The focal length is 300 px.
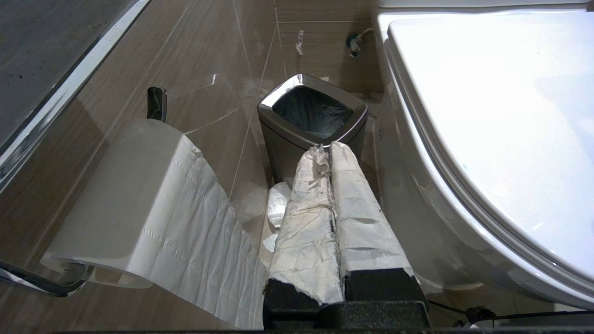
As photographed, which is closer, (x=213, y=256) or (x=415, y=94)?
(x=213, y=256)

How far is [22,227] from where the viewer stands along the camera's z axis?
7.95 inches

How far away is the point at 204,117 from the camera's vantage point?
462mm

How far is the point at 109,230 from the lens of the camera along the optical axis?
6.84 inches

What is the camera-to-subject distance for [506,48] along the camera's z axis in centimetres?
50.1

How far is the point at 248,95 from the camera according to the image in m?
0.68

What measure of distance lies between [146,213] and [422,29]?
1.839ft

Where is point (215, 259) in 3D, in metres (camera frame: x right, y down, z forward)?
(-0.078, 0.081, 0.280)

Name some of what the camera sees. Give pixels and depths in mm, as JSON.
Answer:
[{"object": "wall-mounted roll", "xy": [139, 199], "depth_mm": 189}]

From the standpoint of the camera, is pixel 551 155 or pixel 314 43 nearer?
pixel 551 155

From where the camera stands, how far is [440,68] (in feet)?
1.56

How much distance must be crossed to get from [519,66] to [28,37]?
59.5cm

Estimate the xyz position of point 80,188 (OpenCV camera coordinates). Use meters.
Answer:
(-0.181, 0.013, 0.246)

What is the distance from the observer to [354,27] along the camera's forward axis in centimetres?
91.6

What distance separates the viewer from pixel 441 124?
0.40 m

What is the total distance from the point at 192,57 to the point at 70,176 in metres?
0.24

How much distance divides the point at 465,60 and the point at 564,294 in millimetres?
359

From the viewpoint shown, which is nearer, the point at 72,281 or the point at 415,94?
the point at 72,281
